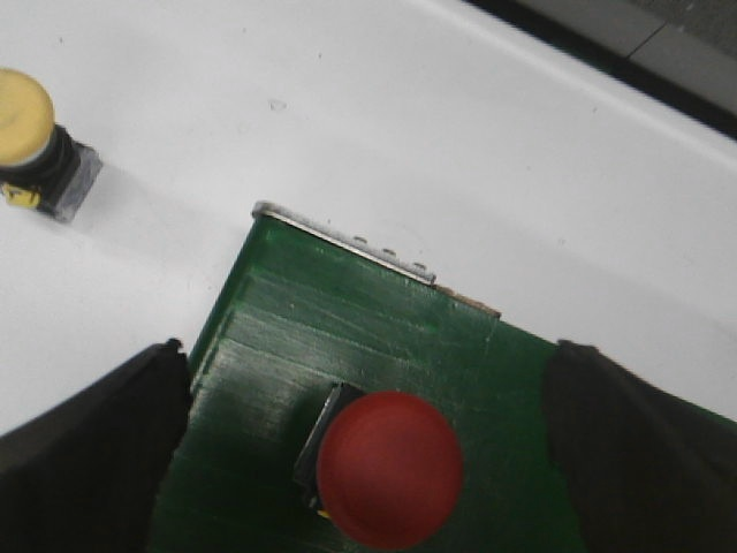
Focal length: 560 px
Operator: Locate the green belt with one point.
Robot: <346, 333>
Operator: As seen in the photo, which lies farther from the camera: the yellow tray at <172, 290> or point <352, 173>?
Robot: yellow tray not visible
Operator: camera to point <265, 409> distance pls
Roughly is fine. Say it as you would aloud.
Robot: twenty-one centimetres
